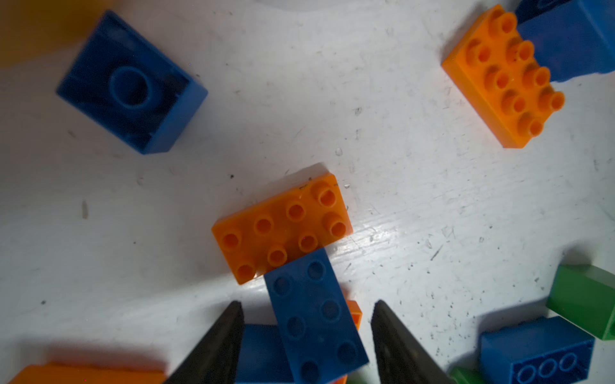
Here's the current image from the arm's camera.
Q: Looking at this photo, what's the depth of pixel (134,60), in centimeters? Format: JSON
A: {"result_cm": 7.9}
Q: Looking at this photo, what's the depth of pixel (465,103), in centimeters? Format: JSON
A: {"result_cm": 12.0}
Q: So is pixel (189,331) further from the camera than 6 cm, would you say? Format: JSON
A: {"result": true}
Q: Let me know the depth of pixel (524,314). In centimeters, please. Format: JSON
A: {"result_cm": 15.6}
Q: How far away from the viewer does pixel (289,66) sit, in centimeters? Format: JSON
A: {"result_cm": 10.2}
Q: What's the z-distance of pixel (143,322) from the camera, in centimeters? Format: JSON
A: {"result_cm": 11.4}
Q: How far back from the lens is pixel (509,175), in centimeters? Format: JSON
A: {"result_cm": 13.2}
